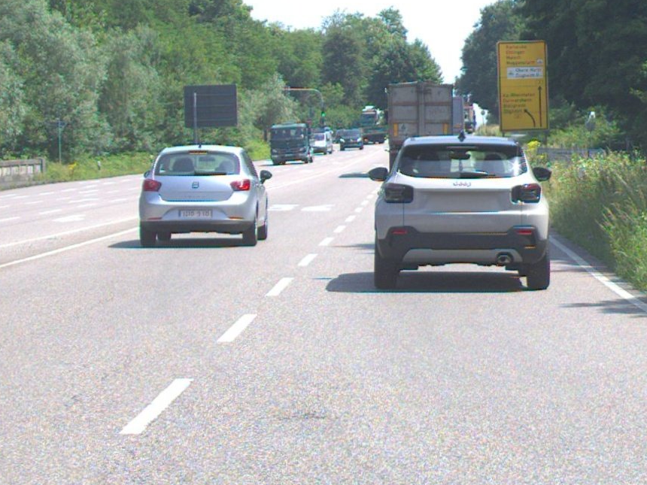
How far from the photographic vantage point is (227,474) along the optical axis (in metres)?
11.9

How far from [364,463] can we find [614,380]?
4477 millimetres

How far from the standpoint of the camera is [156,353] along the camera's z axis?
18523 millimetres

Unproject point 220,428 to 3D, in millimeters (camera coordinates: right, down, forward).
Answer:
(-547, 977, 13726)

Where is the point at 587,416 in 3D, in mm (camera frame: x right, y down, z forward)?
(1499, 982, 14625)

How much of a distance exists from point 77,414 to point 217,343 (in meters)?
4.97

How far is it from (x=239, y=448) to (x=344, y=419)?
140cm

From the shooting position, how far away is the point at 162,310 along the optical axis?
23.0 m

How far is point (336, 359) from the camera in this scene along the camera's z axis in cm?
1812

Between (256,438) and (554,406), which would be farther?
(554,406)

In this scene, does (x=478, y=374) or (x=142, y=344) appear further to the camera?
(x=142, y=344)

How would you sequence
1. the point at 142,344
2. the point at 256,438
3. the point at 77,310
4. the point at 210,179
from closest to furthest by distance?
the point at 256,438 < the point at 142,344 < the point at 77,310 < the point at 210,179

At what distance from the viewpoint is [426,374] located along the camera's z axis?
55.6 feet

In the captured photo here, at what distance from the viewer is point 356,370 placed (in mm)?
17223

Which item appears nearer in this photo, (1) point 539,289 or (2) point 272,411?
(2) point 272,411

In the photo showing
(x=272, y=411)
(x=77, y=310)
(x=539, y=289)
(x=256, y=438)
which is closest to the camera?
(x=256, y=438)

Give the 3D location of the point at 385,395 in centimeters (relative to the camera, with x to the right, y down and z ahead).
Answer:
(37, 92, 1553)

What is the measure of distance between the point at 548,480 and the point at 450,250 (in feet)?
42.4

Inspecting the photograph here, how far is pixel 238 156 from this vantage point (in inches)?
1420

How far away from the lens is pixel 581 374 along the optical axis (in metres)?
17.0

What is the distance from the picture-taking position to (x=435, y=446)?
13.0 metres

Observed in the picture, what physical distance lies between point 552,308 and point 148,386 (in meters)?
8.27

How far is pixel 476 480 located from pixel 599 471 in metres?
0.64
